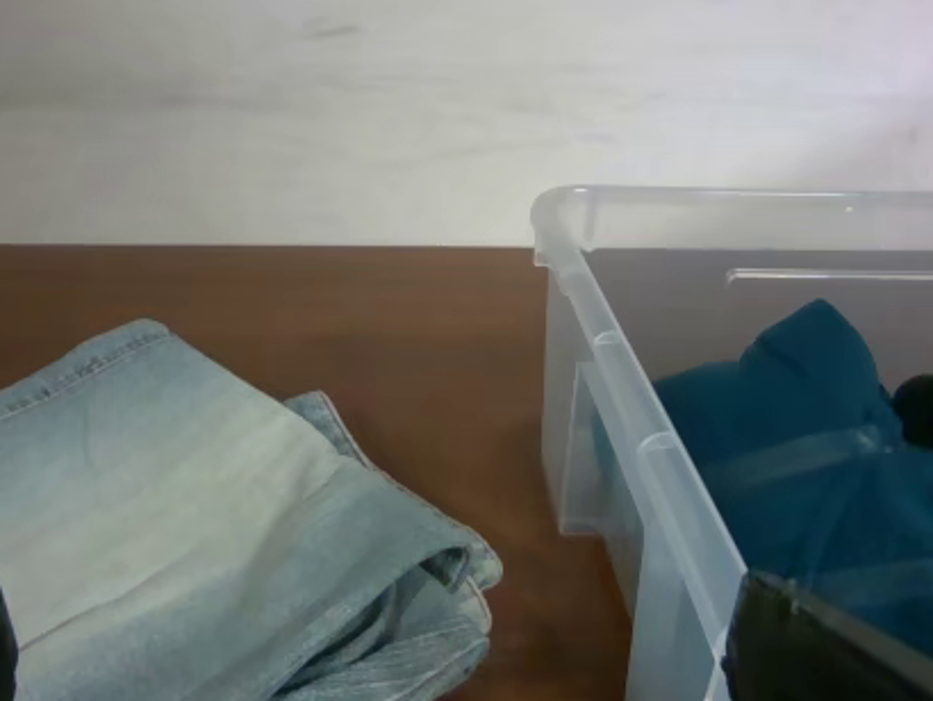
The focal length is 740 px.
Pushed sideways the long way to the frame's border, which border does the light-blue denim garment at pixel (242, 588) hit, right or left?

right

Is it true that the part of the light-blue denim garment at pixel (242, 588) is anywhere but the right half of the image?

yes

